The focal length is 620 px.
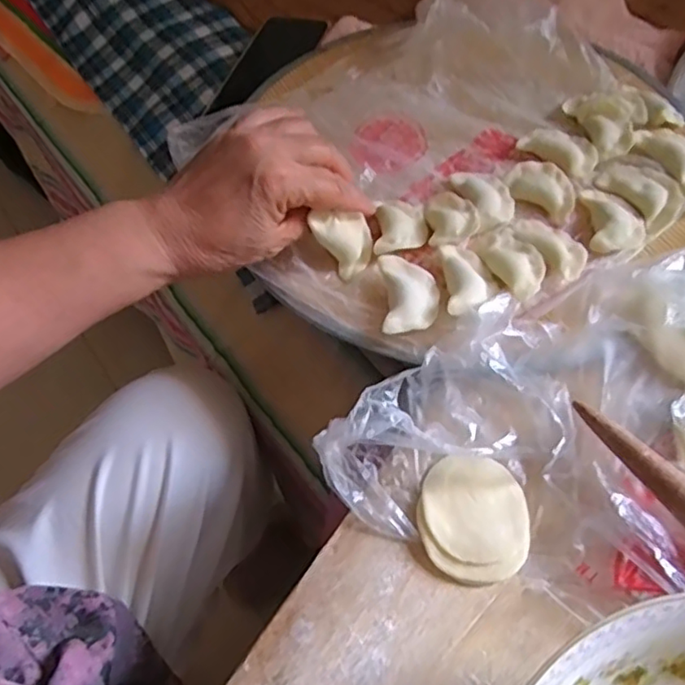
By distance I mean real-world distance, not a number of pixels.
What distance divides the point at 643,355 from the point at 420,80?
0.912 ft

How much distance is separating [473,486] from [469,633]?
0.07 m

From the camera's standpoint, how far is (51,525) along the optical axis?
0.39 m

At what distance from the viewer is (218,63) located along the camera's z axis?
62.2cm

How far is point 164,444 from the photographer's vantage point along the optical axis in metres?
0.41

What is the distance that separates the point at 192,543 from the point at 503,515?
0.733 feet

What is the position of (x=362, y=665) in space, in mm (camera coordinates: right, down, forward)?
(9, 149, 285)

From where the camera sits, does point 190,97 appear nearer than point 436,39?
No

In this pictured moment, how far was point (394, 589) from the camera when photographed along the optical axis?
302 millimetres

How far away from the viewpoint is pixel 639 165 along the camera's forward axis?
438mm

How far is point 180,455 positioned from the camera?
41.8 centimetres

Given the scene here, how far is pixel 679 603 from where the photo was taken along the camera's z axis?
0.23 meters

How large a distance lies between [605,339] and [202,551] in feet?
0.99

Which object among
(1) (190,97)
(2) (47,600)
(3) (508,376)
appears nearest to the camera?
(3) (508,376)

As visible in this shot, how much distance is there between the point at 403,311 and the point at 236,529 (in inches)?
8.61

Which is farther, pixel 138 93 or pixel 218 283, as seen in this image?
pixel 138 93

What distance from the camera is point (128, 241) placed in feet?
1.09

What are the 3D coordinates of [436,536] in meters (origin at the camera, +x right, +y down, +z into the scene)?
(0.047, 0.097, 0.309)

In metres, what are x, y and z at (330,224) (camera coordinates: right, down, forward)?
(-0.007, -0.072, 0.382)

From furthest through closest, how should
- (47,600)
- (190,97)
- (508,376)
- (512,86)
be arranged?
(190,97) > (512,86) > (47,600) > (508,376)

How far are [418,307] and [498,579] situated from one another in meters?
0.15

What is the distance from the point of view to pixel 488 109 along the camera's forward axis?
1.590 ft

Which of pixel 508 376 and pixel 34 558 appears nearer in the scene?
pixel 508 376
